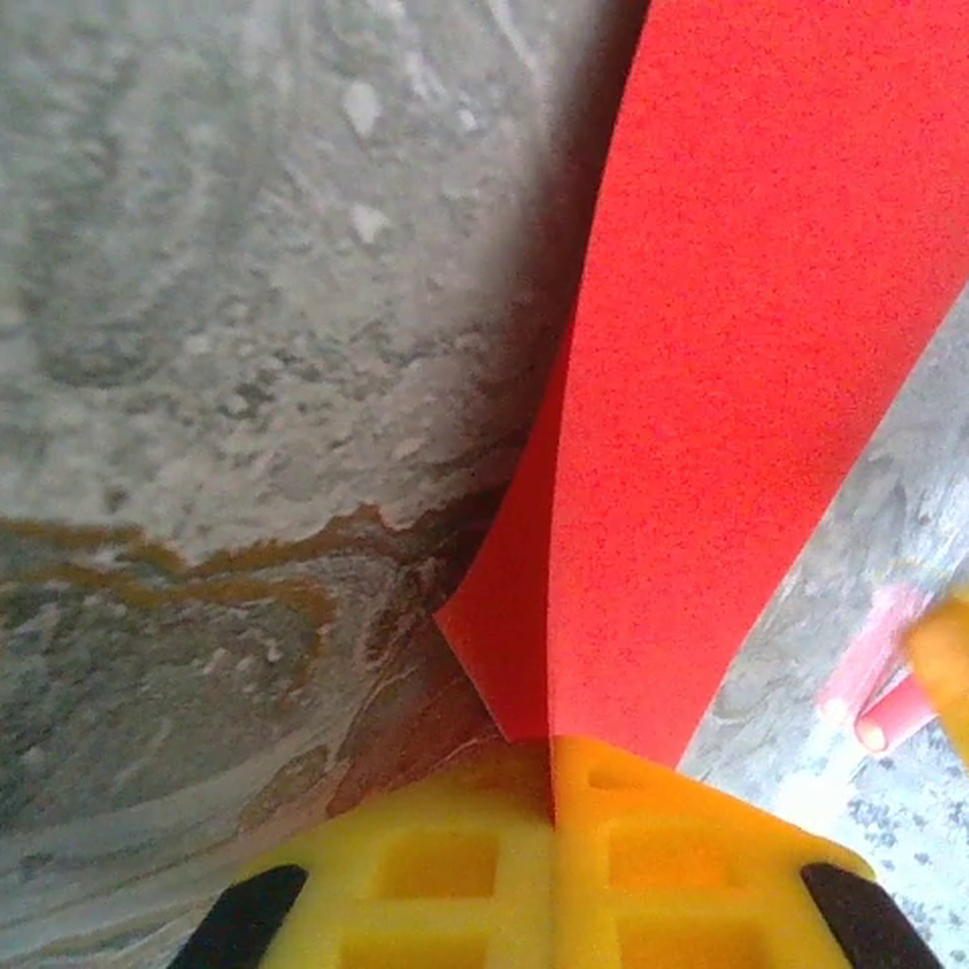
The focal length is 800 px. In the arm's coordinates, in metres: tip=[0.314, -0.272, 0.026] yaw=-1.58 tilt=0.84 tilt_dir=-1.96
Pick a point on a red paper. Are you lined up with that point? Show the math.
Red paper: pixel (820, 162)
Spot straight below the gripper: (482, 724)
Gap right in the image ≈ 0.053 m
Gap up in the image ≈ 0.056 m
Image right, in the arm's axes = (cos(yaw), sin(yaw)) = (cos(-1.58), sin(-1.58)) = (-0.009, -1.000)
Image up, in the arm's axes = (-sin(yaw), cos(yaw)) = (1.000, -0.009)
Move = gap right × image right + gap up × image up = 0.053 × (-0.009, -1.000) + 0.056 × (1.000, -0.009) = (0.056, -0.054) m
Target = tip + move = (0.314, -0.272) + (0.056, -0.054) = (0.370, -0.326) m
Distance to move = √(0.056² + (-0.054)²) = 0.078 m
Lined up (within 0.02 m)? 0.078 ≥ 0.02, so no
